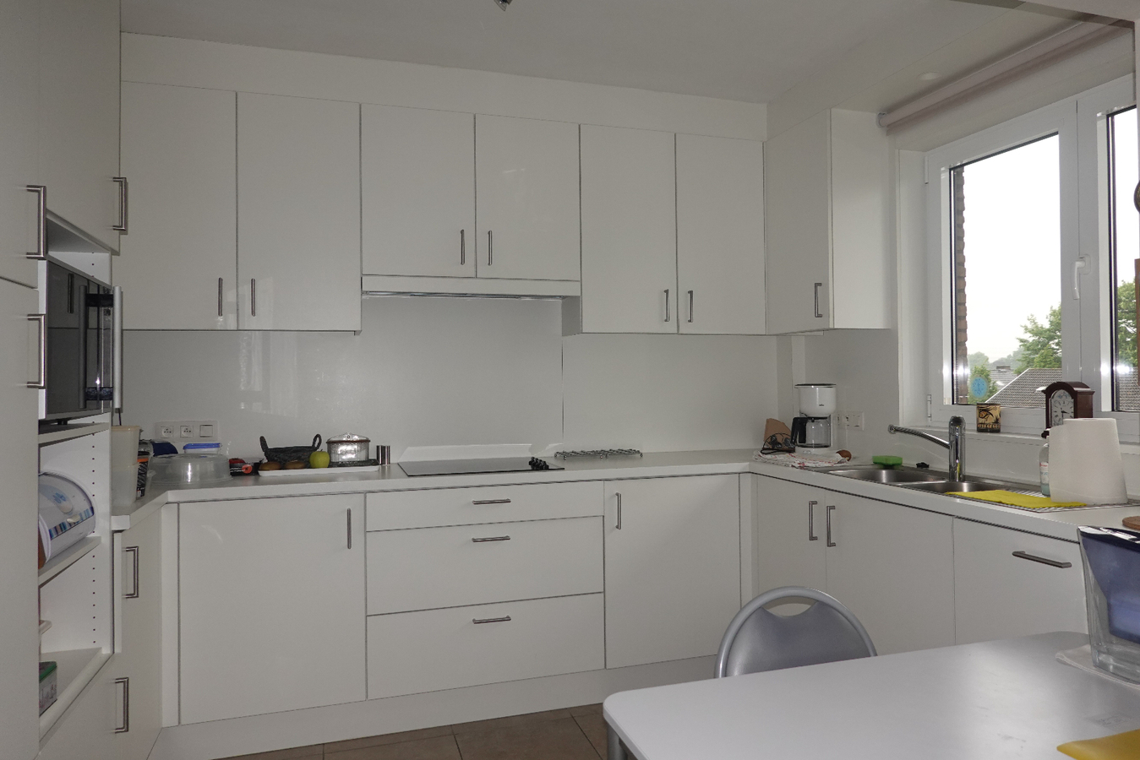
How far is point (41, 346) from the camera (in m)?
1.407
